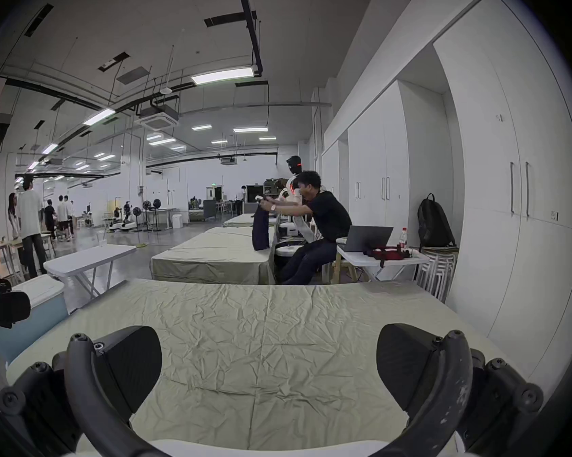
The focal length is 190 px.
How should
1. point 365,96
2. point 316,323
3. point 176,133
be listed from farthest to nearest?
1. point 176,133
2. point 365,96
3. point 316,323

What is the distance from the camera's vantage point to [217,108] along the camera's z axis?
541.2 cm

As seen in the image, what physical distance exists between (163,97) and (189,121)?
1.520 m

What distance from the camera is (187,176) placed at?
7159 millimetres

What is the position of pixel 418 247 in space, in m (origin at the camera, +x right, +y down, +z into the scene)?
(1.303, 0.179, 1.610)

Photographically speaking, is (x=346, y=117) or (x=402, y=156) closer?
(x=402, y=156)

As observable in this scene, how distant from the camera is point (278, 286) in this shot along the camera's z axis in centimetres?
109.6

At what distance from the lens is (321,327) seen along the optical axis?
72.5cm

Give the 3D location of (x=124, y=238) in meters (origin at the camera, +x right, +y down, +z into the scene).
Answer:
(-4.973, 0.273, 4.534)

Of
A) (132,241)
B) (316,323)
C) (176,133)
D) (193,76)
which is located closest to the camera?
(316,323)

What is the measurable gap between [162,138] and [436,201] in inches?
335.72

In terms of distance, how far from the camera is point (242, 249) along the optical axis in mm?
1918

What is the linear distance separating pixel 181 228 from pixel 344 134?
231.17 inches

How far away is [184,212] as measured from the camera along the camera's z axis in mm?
6721

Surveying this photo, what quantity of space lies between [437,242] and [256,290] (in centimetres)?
153.1

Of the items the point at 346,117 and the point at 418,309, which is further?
the point at 346,117

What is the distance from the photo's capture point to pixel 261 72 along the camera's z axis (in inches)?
119.17

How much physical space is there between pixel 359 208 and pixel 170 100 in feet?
24.804

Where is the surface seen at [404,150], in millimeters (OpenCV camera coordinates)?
(1184, -776, 1599)

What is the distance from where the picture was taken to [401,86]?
4.644 ft

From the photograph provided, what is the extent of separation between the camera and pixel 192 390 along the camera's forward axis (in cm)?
37.6

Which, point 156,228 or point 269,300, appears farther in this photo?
point 156,228

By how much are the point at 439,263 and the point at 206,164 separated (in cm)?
803.2
